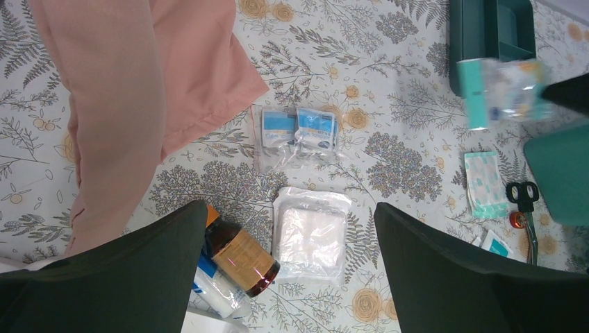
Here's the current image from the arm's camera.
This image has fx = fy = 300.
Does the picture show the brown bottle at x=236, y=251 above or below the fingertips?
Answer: below
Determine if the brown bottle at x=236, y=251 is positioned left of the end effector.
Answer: yep
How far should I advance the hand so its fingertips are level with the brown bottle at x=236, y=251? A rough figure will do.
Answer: roughly 4 cm
